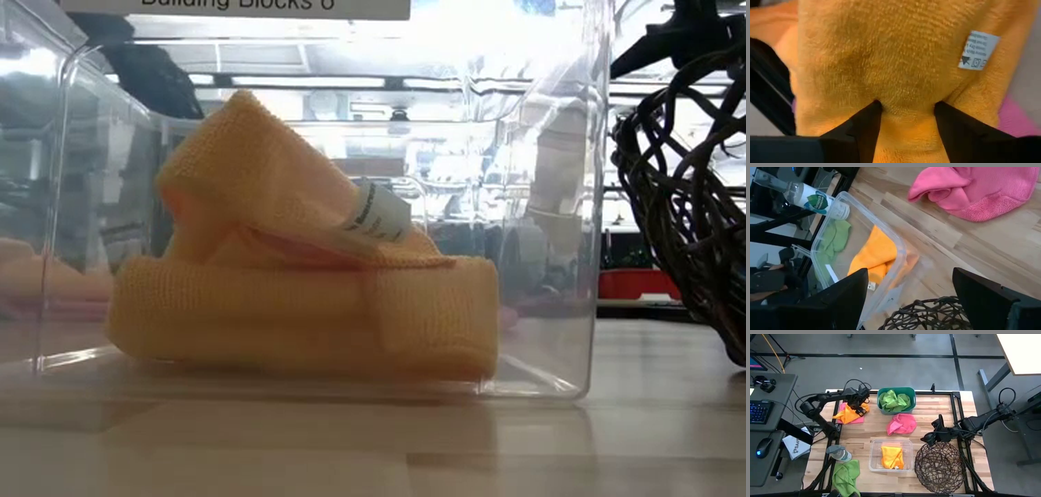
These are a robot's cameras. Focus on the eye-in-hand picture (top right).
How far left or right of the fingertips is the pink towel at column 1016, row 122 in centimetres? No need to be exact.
Right 9 cm
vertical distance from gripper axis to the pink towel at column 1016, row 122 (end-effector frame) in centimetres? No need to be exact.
Down 2 cm
